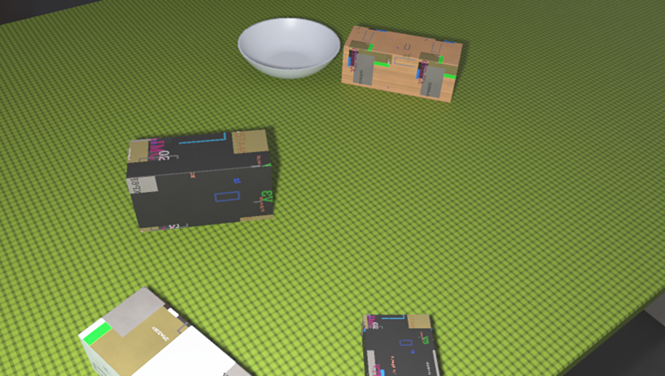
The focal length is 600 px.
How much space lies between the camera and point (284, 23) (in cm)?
107.6

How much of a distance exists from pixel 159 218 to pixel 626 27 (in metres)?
1.000

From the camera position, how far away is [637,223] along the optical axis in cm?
80.1

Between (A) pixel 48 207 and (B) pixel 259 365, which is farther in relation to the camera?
(A) pixel 48 207

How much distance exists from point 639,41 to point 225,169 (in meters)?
0.898

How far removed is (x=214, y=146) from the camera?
2.408 feet

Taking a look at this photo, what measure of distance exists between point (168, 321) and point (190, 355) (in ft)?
0.149

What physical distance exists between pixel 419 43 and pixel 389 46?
0.053 m

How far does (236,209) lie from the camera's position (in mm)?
754

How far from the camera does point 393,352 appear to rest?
609 millimetres

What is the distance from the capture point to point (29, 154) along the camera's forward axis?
2.779 ft

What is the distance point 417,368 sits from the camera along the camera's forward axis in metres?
0.597

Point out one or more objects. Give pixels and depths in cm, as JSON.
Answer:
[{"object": "bowl", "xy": [288, 47], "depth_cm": 107.7}, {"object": "box", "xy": [200, 179], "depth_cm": 70.8}]

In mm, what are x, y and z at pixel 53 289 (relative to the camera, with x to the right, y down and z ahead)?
(-320, 116, 683)

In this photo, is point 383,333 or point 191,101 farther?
point 191,101

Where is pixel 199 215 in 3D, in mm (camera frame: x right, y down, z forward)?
(-167, 35, 749)

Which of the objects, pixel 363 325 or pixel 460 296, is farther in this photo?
pixel 460 296

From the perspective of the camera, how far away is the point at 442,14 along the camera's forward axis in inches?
47.51
